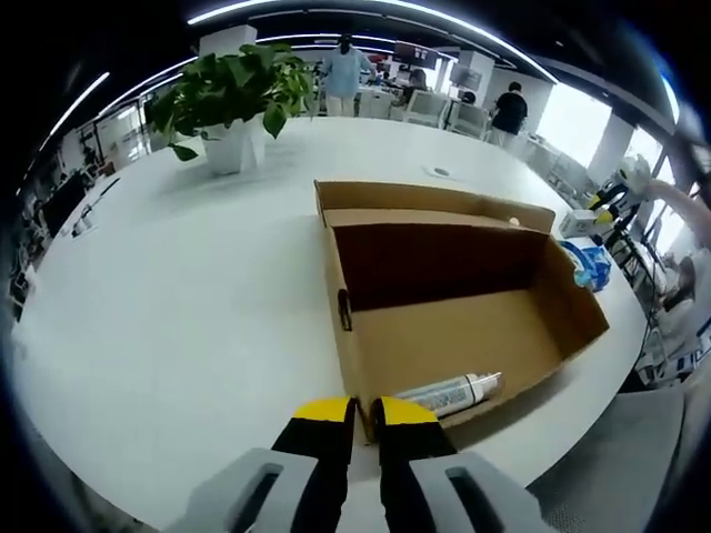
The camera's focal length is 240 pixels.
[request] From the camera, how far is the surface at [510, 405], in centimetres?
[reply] 19 centimeters
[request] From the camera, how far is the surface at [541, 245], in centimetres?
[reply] 25 centimeters
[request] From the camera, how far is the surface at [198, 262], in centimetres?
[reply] 25 centimeters
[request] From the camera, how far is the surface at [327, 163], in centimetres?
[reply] 45 centimeters
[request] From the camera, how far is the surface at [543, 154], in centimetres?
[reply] 284 centimeters
